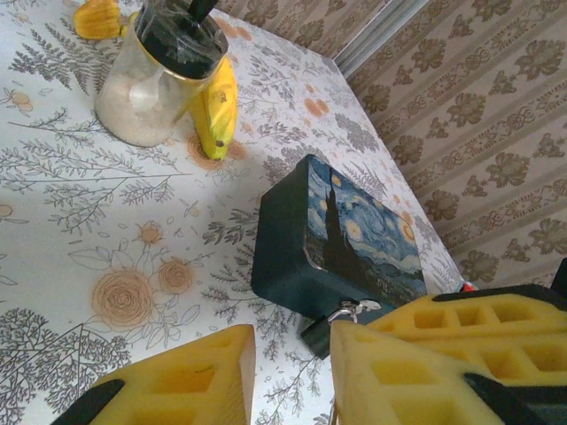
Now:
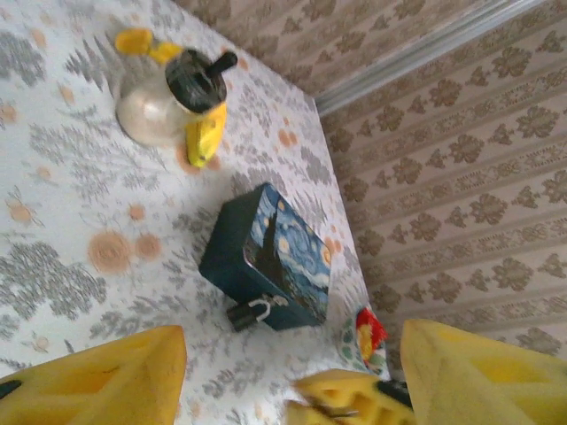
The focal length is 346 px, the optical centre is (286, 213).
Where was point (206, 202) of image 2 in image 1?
[240, 200]
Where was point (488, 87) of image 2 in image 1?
out of view
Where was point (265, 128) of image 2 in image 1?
[288, 101]
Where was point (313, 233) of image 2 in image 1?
[383, 206]
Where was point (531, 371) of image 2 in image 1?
on the gripper
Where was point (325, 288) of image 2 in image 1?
[418, 273]
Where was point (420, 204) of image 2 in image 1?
[494, 144]
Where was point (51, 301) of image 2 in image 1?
[47, 393]
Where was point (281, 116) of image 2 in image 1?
[302, 84]
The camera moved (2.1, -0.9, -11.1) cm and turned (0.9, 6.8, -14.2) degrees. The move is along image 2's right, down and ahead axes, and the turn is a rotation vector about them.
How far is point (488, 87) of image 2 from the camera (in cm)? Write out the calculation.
Match in image 1: out of view, so can't triangulate
Depth by eye ≈ 74.0 cm
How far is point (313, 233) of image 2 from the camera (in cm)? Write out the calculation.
Match in image 1: (383, 206)
Lens distortion: small
Corrected for the turn = (383, 206) rotated by (-0.9, -6.8, 14.2) degrees = (338, 230)
Parallax in x = 338 - 313 = 25 px
Pixels from centre = 338 - 286 = 52 px
Depth = (focal length * move right - pixels from centre * move ahead) / parallax = (346 * 2.1 - 52 * (-11.1)) / 25 = (726.6 - (-577.2)) / 25 = 1303.8 / 25 = 52.2 cm
